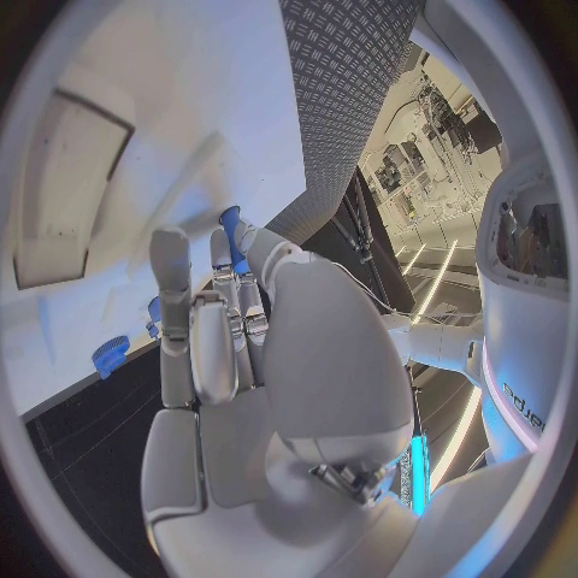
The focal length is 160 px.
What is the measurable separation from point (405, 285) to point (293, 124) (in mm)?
1697

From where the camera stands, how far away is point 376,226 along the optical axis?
4.045ft

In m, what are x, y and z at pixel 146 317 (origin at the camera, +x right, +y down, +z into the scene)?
(-0.178, 0.030, 0.166)

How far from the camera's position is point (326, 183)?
0.819ft

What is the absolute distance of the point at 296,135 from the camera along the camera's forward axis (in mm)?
111

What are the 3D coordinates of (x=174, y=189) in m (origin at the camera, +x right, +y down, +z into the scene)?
(-0.063, -0.046, 0.075)

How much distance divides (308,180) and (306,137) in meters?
0.080

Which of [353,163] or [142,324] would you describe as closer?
[142,324]

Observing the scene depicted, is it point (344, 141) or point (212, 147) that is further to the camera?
point (344, 141)

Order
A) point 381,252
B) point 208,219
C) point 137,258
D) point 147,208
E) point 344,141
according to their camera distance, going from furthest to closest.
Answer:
1. point 381,252
2. point 344,141
3. point 208,219
4. point 137,258
5. point 147,208

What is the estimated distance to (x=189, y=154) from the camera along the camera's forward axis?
0.067m

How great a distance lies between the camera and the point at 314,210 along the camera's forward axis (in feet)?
1.131

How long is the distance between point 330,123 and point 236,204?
108 millimetres

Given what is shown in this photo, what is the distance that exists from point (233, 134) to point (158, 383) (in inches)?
38.51

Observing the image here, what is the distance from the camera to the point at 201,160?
76 millimetres

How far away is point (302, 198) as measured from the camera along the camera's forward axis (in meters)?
0.241

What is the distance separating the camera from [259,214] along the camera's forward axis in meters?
0.191

